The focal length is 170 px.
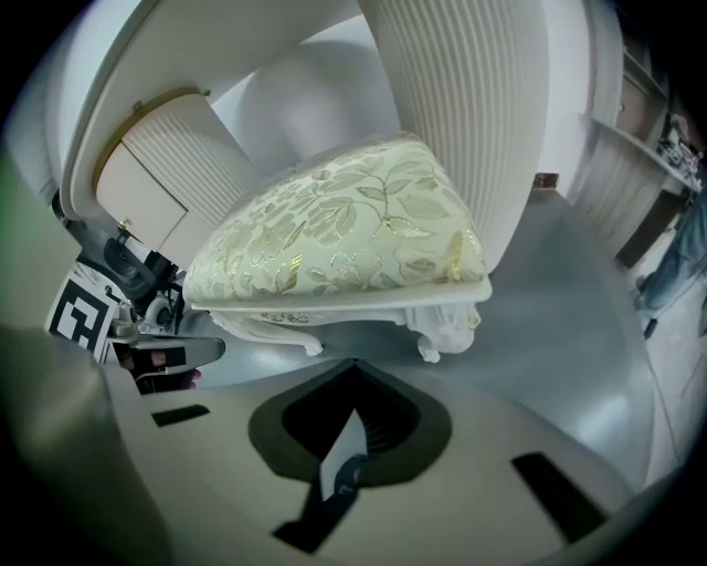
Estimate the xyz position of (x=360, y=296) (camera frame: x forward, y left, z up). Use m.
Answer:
(0.091, -0.003, -0.009)

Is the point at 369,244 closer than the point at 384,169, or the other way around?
the point at 369,244

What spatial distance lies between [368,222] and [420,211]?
0.096ft

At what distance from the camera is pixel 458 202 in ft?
0.281

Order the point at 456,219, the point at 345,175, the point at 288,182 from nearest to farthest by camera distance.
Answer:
the point at 456,219 → the point at 345,175 → the point at 288,182

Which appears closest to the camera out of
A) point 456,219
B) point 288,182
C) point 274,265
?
point 456,219

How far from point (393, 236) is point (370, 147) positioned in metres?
0.129

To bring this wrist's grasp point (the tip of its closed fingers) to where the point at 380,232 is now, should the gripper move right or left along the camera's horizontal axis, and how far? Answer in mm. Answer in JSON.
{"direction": "right", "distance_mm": 20}

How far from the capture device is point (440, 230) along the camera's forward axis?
78 millimetres

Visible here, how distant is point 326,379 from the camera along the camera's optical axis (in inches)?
3.24

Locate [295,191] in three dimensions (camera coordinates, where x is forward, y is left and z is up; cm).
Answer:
(13.8, 5.6, 8.2)

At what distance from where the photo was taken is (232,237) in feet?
0.462

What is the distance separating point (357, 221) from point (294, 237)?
43 millimetres

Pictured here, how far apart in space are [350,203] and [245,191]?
41.1 centimetres

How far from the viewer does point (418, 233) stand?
80 mm

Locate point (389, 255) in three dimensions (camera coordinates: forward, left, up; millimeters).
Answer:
(83, -17, 13)

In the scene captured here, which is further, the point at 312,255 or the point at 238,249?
the point at 238,249

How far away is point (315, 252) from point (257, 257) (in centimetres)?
4.8

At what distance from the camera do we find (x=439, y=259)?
0.077 meters

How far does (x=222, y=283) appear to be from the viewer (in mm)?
119

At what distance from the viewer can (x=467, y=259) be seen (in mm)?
76

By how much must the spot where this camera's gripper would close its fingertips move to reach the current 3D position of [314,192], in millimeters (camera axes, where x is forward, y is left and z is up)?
(17, 26, 124)

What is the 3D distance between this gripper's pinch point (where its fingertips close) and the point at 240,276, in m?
0.098

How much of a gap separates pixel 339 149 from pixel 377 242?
17.2cm

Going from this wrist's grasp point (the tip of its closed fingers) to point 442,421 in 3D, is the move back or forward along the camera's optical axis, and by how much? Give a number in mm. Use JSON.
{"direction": "back", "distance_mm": 59}

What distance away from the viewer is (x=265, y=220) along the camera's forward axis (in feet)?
0.418
